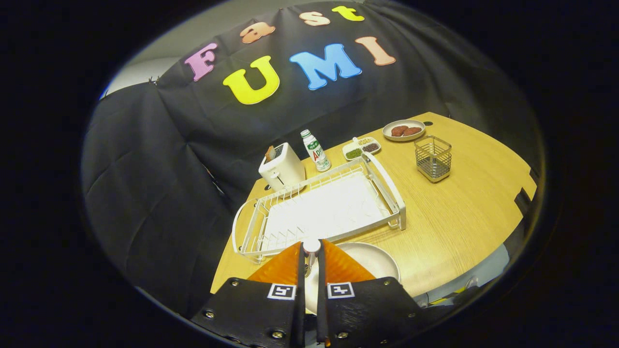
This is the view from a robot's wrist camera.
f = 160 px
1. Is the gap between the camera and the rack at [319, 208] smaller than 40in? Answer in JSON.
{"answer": true}
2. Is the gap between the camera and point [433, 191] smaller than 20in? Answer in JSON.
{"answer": true}
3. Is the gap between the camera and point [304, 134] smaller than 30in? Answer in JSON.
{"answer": true}
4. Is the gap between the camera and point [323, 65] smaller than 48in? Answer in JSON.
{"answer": true}
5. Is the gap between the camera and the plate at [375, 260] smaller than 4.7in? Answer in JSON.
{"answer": false}
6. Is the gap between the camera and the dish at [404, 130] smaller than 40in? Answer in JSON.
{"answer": true}
